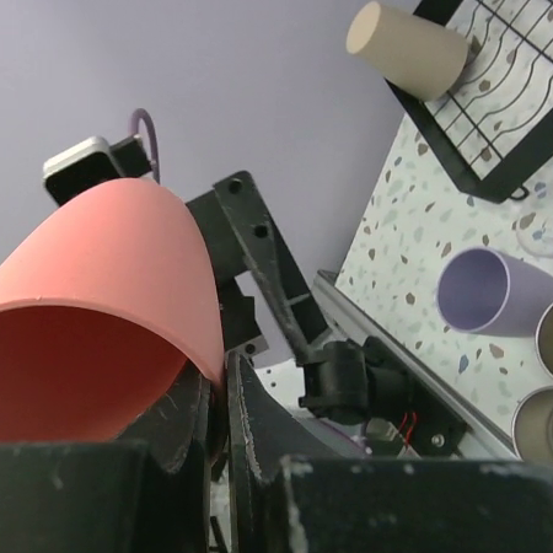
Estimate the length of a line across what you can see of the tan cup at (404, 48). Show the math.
Real size ≈ 14.3 cm
Endpoints: (353, 23), (457, 75)
Size in pixels = √((457 - 353)² + (75 - 23)²) = 116 px
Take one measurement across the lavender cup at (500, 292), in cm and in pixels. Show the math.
Real size ≈ 6.8 cm
Endpoints: (484, 333), (514, 258)
Size in pixels = √((514 - 484)² + (333 - 258)²) = 81 px
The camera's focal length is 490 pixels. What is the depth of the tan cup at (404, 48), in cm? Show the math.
Depth = focal length × real size / size in pixels = 490 × 14.3 / 116 = 60.4 cm
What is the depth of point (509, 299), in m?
0.391
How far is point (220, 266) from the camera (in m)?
0.269
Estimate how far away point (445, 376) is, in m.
0.566
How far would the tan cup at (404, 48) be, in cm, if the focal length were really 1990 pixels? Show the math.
Depth = focal length × real size / size in pixels = 1990 × 14.3 / 116 = 245.3 cm
